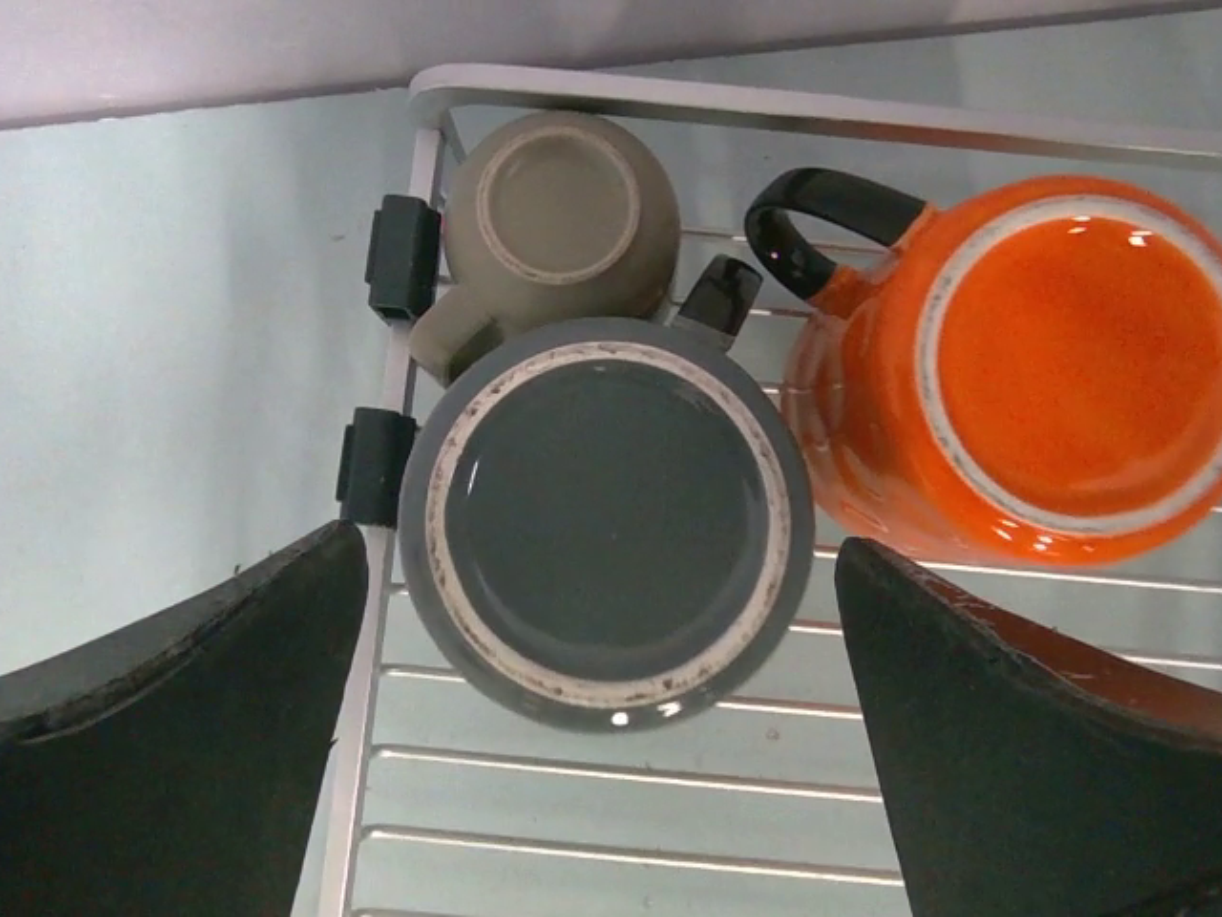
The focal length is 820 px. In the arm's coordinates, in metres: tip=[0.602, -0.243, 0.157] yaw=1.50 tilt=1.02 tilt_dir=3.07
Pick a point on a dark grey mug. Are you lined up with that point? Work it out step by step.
Dark grey mug: pixel (610, 514)
Where the gripper would land, going straight down: (597, 560)
Gap right in the image ≈ 0.002 m
Gap up in the image ≈ 0.009 m
Image right, in the arm's axes = (cos(yaw), sin(yaw)) = (cos(1.50), sin(1.50)) = (0.071, 0.997)
Image up, in the arm's axes = (-sin(yaw), cos(yaw)) = (-0.997, 0.071)
Move = gap right × image right + gap up × image up = 0.002 × (0.071, 0.997) + 0.009 × (-0.997, 0.071) = (-0.009, 0.003) m
Goal = tip + move = (0.602, -0.243) + (-0.009, 0.003) = (0.593, -0.240) m
Length of the move = √((-0.009)² + 0.003²) = 0.009 m
Lined up (within 0.02 m)? 0.009 < 0.02, so yes
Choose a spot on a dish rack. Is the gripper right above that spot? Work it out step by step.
Dish rack: pixel (503, 816)
Where the gripper would land, going straight down: (597, 560)
Gap right in the image ≈ -0.033 m
Gap up in the image ≈ -0.086 m
Image right, in the arm's axes = (cos(yaw), sin(yaw)) = (cos(1.50), sin(1.50)) = (0.071, 0.997)
Image up, in the arm's axes = (-sin(yaw), cos(yaw)) = (-0.997, 0.071)
Move = gap right × image right + gap up × image up = -0.033 × (0.071, 0.997) + (-0.086) × (-0.997, 0.071) = (0.083, -0.039) m
Goal = tip + move = (0.602, -0.243) + (0.083, -0.039) = (0.685, -0.282) m
Length of the move = √(0.083² + (-0.039)²) = 0.092 m
Lined up (within 0.02 m)? 0.092 ≥ 0.02, so no
